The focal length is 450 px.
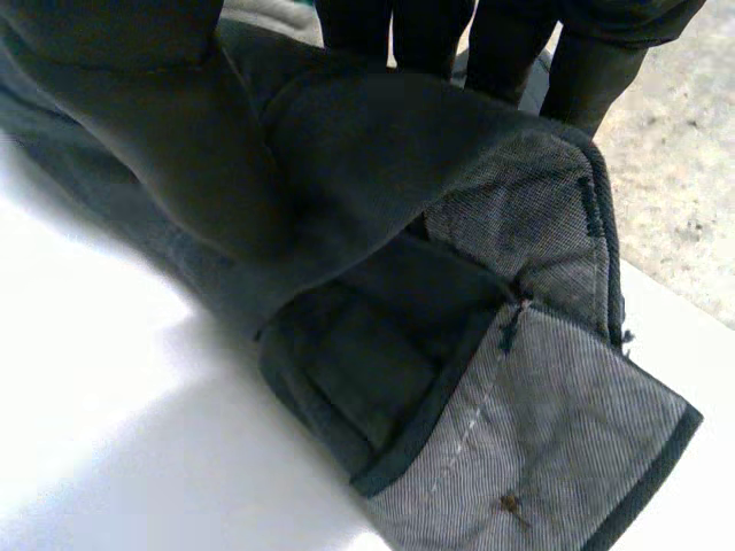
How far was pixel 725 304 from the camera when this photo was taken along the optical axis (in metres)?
0.517

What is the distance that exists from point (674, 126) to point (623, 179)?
7.6cm

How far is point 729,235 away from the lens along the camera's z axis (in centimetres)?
50.5

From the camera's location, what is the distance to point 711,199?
1.671ft

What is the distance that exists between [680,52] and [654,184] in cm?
14.5

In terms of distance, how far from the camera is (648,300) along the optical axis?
45.2 centimetres

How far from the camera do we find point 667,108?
51.7 centimetres

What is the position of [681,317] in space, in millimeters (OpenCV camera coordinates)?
(313, 45, 441)

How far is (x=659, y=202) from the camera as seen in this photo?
1.767 ft

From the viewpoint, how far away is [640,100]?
1.741ft

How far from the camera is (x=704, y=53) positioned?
19.21 inches

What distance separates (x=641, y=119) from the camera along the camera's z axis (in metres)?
0.534

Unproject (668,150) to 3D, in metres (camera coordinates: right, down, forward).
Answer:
(0.357, -0.141, 0.524)

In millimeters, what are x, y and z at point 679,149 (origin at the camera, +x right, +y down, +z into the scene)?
(365, -141, 518)
